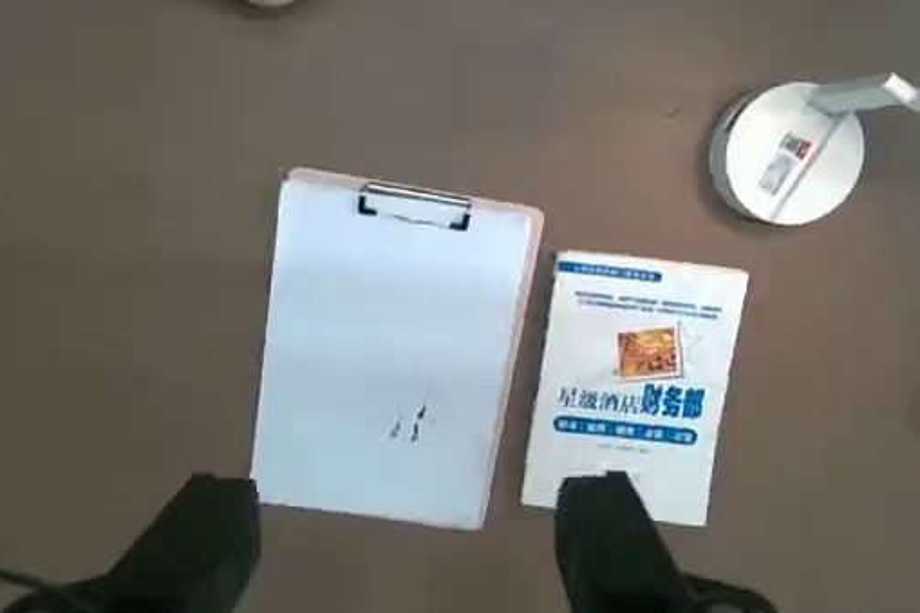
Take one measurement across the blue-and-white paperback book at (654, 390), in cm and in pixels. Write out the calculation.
Physical size ≈ 16.8 cm
Edge pixels: (541, 374), (723, 401)
Apparent size = √((723 − 541)² + (401 − 374)²) = 184 px
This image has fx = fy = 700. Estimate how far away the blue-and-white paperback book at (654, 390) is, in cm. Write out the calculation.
Distance = focal length × physical size / apparent size = 700 × 16.8 / 184 = 63.9 cm
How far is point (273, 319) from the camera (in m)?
0.616
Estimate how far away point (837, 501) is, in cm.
67.0
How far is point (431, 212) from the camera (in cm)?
60.1
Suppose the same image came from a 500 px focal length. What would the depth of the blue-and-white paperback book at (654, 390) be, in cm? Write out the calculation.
Distance = focal length × physical size / apparent size = 500 × 16.8 / 184 = 45.7 cm
